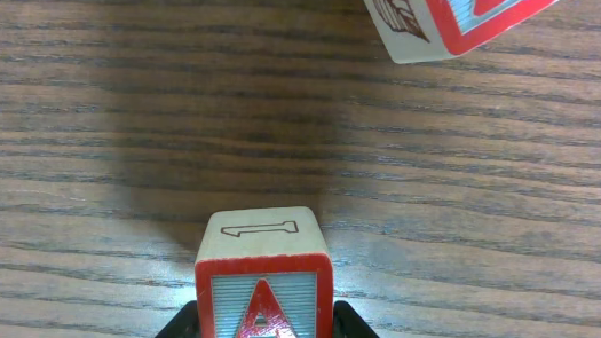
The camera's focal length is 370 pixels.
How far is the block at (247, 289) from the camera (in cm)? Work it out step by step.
Real size ≈ 3.0 cm
Edges: (197, 293), (332, 285)
Apparent size = √((332 - 197)² + (293 - 285)²) = 135 px
Distance from the camera = focal length × real size / apparent size = 370 × 3.0 / 135 = 8.2 cm
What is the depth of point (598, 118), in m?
0.101
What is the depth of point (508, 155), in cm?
10.4
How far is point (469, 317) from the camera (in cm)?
11.9
